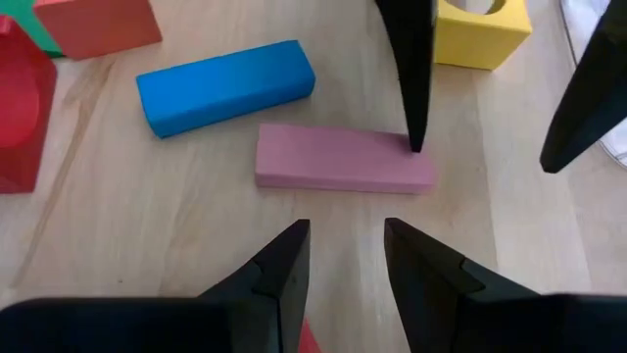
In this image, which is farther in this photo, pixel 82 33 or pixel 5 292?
pixel 82 33

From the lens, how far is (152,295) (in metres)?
0.116

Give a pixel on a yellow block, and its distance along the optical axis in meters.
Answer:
(486, 28), 0.158 meters

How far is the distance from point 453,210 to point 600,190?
0.289 feet

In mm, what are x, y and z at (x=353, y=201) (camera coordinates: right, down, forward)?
(16, 11, 142)

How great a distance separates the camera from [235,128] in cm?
14.6

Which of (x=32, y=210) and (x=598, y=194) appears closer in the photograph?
(x=32, y=210)

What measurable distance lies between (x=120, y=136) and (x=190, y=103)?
35 mm

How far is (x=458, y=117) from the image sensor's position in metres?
0.170

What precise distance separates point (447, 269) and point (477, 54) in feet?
0.482

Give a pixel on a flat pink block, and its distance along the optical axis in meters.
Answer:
[342,161], 0.135 meters

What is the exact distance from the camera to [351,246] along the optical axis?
0.440 ft

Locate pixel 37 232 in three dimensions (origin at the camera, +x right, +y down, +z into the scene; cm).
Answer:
(-10.4, 2.1, 11.7)

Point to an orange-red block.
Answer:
(98, 24)

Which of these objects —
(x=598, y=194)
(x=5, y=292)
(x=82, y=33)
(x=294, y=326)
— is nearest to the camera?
(x=294, y=326)

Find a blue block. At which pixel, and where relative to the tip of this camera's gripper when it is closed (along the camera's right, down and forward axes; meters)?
(225, 87), offset (-0.050, -0.057, 0.028)

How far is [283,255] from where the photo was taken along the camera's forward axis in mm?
78

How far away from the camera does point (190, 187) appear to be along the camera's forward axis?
133 millimetres

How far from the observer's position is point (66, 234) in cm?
11.9

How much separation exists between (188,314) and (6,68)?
148 mm

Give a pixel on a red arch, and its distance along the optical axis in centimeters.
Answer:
[20, 108], 12.4 centimeters

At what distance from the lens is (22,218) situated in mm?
118
